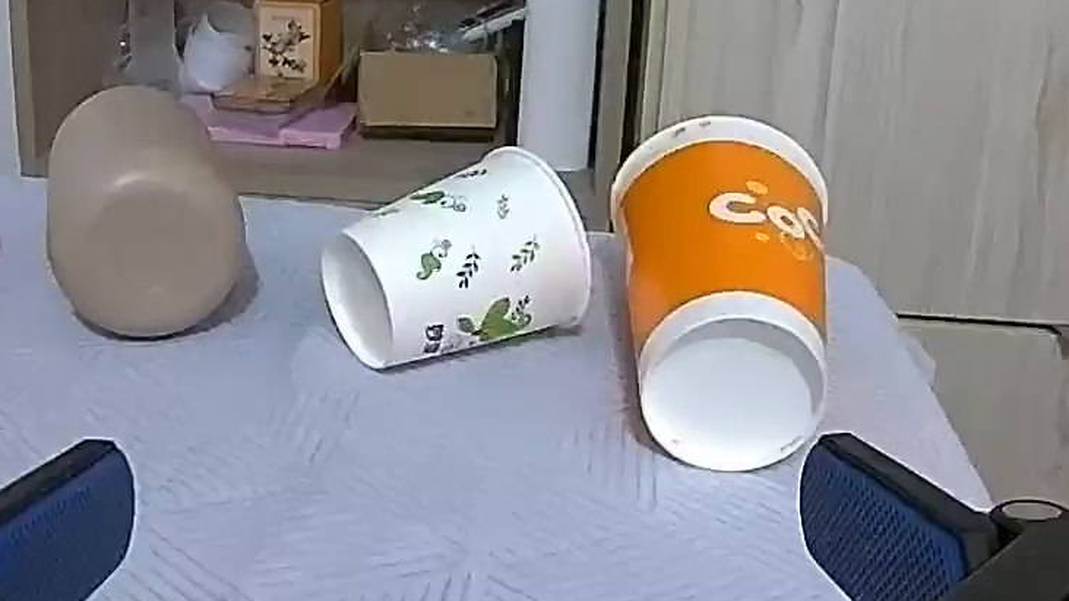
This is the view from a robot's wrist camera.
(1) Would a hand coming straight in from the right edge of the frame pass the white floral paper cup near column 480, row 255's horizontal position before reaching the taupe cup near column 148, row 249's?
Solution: yes
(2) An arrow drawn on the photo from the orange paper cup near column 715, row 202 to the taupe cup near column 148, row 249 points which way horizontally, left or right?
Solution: left
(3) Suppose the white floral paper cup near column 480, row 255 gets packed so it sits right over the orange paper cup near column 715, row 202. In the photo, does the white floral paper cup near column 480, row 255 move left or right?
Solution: right
